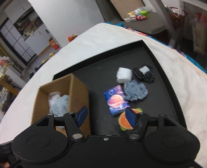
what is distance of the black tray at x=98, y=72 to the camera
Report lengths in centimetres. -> 33.4 centimetres
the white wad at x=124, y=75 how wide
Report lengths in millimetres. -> 46 millimetres
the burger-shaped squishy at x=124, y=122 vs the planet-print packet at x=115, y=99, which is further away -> the planet-print packet
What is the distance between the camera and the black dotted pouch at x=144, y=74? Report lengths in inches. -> 9.8 inches
